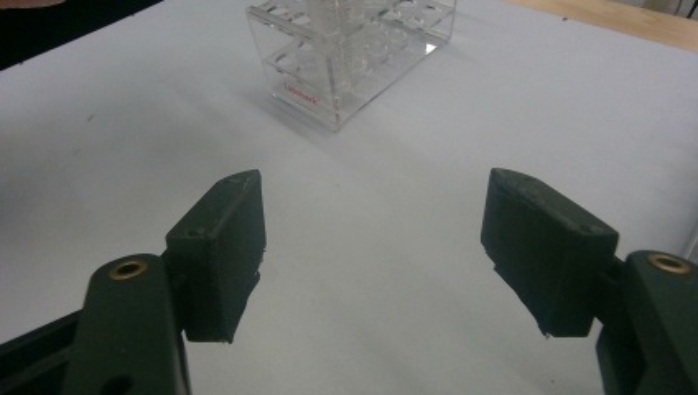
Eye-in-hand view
Pixel (318,178) is further than pixel (219,305) by how much in m? Number only. Answer: 0.173
How far is pixel (613,325) away from pixel (307,41) in m? Number only. Answer: 0.215
Is pixel (307,41) or is pixel (613,325) the farther one from the camera? Answer: pixel (307,41)
the depth at pixel (440,300) in m? Number only. Answer: 0.188
Would you say pixel (524,114) or pixel (455,300) is farther from the camera? Answer: pixel (524,114)
distance pixel (219,305) and pixel (524,114)
In m, please. Number only. Answer: 0.263
Not the pixel distance, the real one: how far is pixel (455,300) from pixel (440,300) in m? Number only. Answer: 0.008
